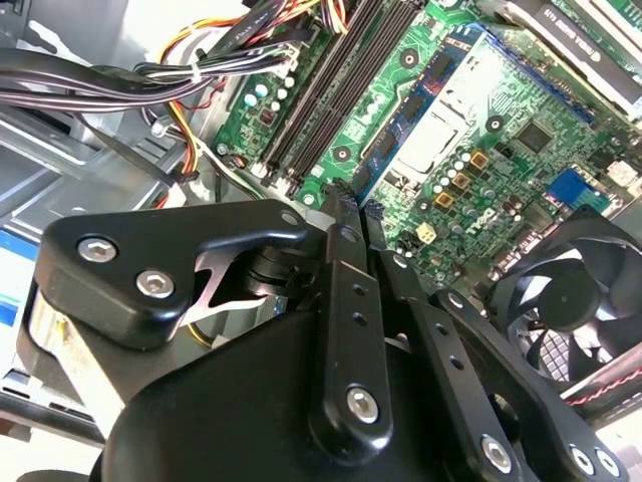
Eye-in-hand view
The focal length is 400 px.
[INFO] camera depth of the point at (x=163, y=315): 0.068 m
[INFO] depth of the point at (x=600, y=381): 0.190 m
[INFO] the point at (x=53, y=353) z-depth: 0.076 m
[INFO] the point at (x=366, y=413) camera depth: 0.062 m
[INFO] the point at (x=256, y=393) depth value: 0.064 m
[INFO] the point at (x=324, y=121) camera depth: 0.265 m
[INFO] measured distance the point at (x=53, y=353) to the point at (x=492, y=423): 0.083 m
